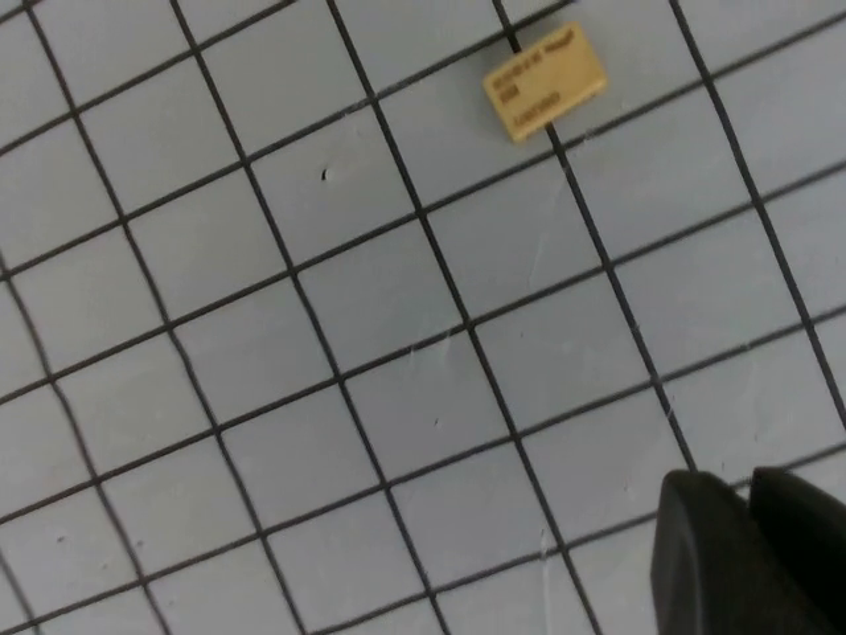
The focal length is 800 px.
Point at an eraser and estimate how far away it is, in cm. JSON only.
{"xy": [545, 82], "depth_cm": 26.5}
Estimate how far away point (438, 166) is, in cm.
28.0
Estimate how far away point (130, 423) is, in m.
0.304
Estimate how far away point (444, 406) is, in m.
0.286
